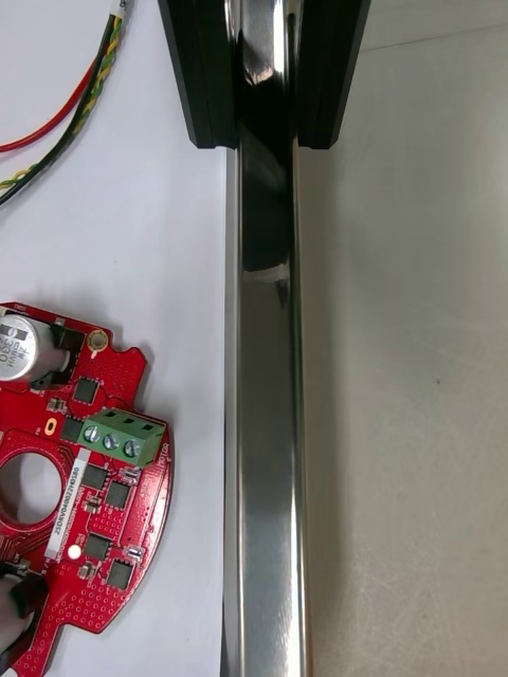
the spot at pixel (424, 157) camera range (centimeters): 12.5
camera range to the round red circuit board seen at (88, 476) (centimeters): 11.9
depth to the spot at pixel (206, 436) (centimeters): 11.9
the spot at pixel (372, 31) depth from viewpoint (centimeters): 13.7
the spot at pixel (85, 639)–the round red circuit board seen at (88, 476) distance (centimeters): 4.4
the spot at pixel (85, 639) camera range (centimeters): 11.4
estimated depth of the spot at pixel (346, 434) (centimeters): 11.3
